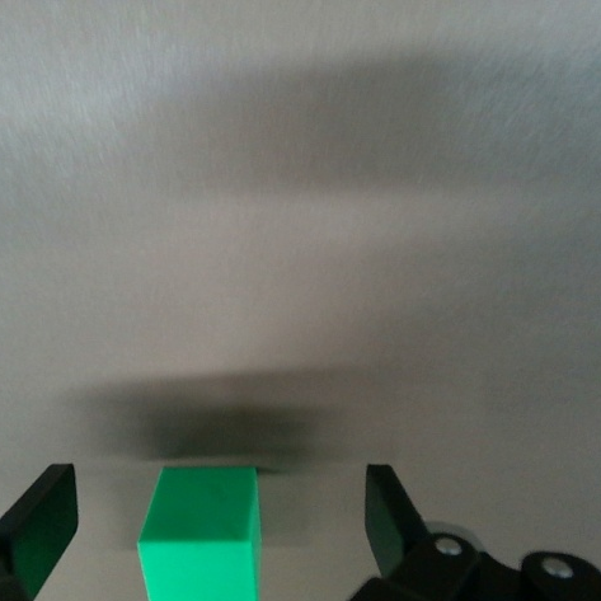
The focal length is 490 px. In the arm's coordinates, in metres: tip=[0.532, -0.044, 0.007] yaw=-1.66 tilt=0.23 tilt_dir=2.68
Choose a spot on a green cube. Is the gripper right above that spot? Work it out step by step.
Green cube: pixel (200, 540)
Spot straight below the gripper: (222, 496)
Gap right in the image: about -0.003 m
Gap up in the image: about 0.006 m (measured in the arm's xy plane; from this camera angle, the point appears below the landing spot)
Image right, in the arm's axes = (cos(yaw), sin(yaw)) = (cos(-1.66), sin(-1.66)) = (-0.089, -0.996)
Image up, in the arm's axes = (-sin(yaw), cos(yaw)) = (0.996, -0.089)
Move = gap right * image right + gap up * image up = -0.003 * (-0.089, -0.996) + 0.006 * (0.996, -0.089) = (0.006, 0.002) m
New position = tip + move = (0.532, -0.044) + (0.006, 0.002) = (0.538, -0.042) m
Length of the move = sqrt(0.006^2 + 0.002^2) = 0.006 m
Lined up (within 0.02 m)? 0.006 < 0.02, so yes
